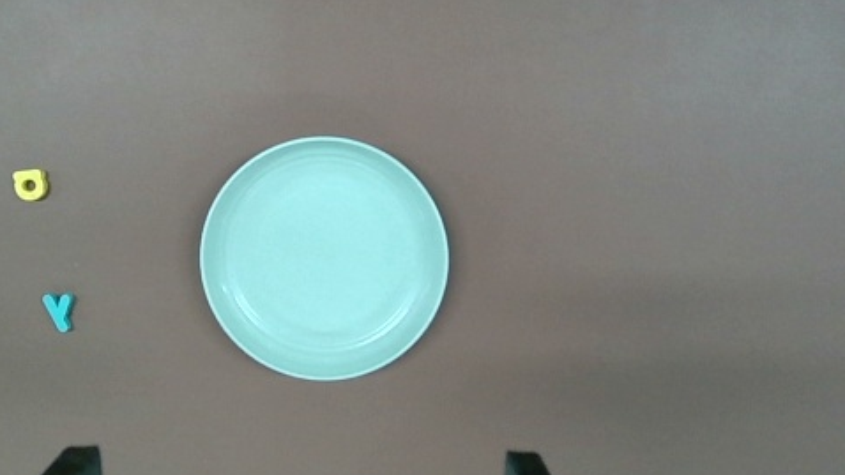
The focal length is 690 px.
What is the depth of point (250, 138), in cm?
56.2
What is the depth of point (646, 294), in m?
0.574
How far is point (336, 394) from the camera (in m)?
0.590
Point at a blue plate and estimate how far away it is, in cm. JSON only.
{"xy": [324, 242], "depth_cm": 56.7}
